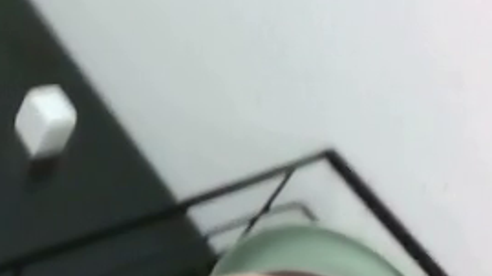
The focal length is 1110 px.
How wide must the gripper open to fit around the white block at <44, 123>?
The breadth of the white block at <44, 123> is about 4.5 cm.
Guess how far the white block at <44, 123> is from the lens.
Looking through the camera, the white block at <44, 123> is about 80.5 cm away.
